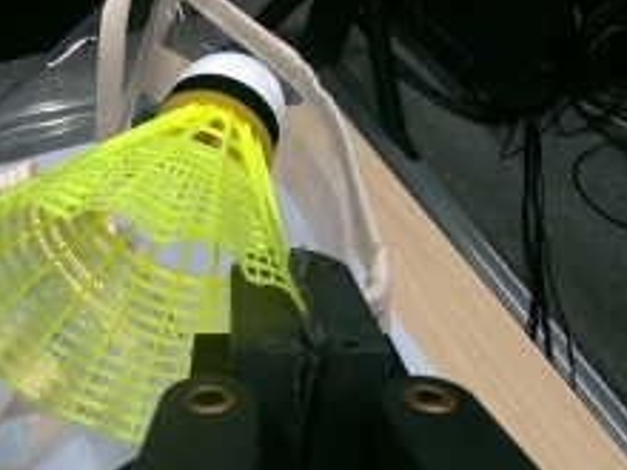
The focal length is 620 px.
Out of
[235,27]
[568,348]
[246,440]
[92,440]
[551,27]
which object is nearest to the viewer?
[246,440]

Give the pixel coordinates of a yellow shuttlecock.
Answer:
(123, 257)

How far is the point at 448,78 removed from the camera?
1.646 metres

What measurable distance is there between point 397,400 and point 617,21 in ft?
6.119

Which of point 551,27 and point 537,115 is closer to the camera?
point 551,27

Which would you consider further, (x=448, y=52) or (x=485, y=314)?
(x=448, y=52)

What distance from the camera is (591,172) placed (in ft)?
5.241

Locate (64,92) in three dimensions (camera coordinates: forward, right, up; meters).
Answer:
(0.271, -0.113, 0.065)

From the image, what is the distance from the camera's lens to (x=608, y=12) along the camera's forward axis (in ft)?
5.428

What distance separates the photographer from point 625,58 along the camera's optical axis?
1693 mm

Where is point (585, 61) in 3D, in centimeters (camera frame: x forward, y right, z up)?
(166.9, 67.2, 43.3)

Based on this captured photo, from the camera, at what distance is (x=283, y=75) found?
0.815 feet

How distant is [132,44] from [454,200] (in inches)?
48.03

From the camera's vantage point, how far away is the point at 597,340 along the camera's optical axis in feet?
4.255

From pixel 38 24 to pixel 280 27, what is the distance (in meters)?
0.622

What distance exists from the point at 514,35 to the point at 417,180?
419 millimetres

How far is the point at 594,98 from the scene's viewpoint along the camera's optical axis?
5.782ft

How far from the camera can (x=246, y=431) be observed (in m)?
0.063
